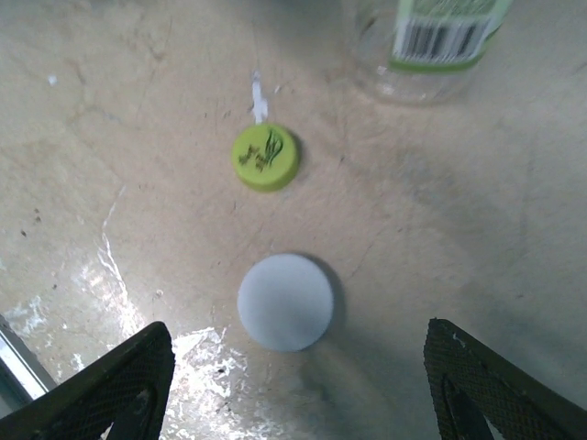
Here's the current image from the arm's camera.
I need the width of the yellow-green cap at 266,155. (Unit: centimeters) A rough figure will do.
I'd estimate 3cm.

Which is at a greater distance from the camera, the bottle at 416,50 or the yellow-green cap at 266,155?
The yellow-green cap is more distant.

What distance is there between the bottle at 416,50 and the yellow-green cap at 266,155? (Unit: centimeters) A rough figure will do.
My estimate is 7cm.

